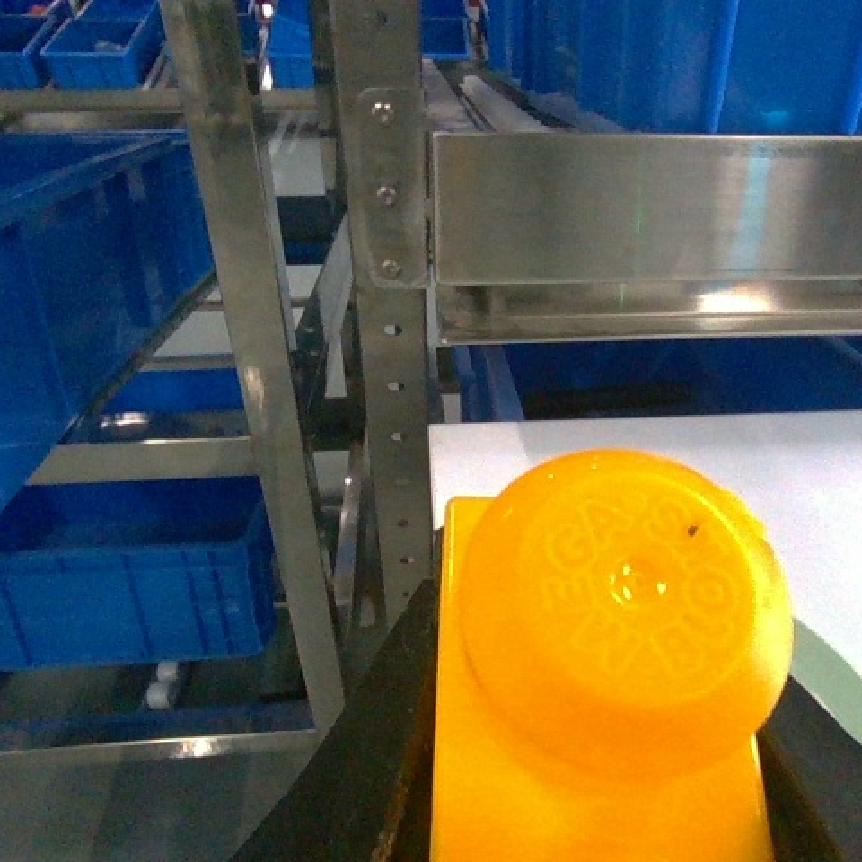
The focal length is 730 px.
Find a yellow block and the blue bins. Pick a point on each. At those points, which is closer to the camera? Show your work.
Yellow block: at (616, 649), depth ~ 6.1 cm
Blue bins: at (24, 306), depth ~ 45.9 cm
Comparison: 6.1 < 45.9
Answer: yellow block
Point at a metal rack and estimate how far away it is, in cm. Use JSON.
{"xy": [259, 360], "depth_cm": 49.3}
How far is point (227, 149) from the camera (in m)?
0.408
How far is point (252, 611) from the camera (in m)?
0.826
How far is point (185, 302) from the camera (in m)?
0.794
